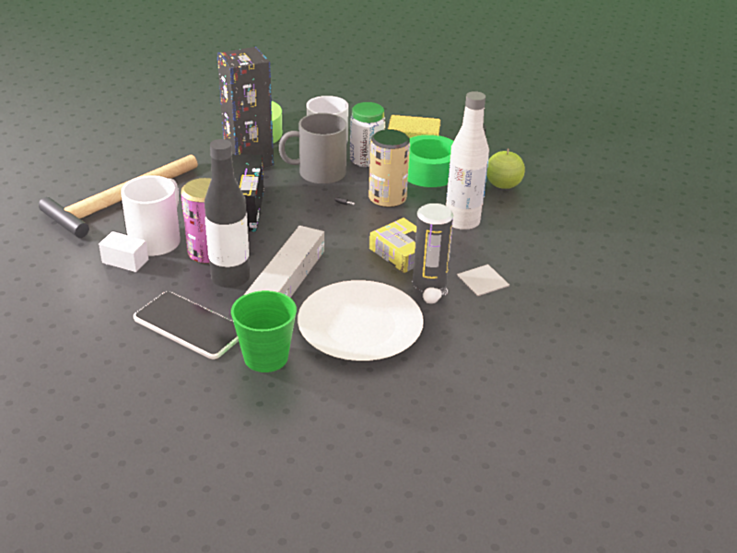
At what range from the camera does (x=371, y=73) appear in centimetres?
203.8

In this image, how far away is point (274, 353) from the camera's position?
1232 millimetres

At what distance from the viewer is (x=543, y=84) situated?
79.49 inches

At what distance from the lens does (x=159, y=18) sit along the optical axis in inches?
88.68

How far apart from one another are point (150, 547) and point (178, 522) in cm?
4.3

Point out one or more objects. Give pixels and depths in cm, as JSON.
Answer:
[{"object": "jar", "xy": [363, 130], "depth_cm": 165.5}, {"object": "phone", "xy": [189, 324], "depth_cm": 131.9}]

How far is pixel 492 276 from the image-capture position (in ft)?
4.740

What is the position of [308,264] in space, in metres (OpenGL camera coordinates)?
(-0.094, 0.018, -1.429)

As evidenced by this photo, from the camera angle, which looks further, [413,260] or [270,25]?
[270,25]

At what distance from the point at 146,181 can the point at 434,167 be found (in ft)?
1.643

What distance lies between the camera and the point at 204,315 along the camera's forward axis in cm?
133.6

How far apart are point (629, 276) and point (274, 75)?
0.943 m

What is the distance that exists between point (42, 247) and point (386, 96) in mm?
807

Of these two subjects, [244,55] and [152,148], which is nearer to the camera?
[244,55]

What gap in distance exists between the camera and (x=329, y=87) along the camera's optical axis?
77.77 inches

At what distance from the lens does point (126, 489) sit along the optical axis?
3.567ft

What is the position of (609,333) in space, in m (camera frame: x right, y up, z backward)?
(0.353, -0.083, -1.345)

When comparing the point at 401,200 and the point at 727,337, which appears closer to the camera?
the point at 727,337
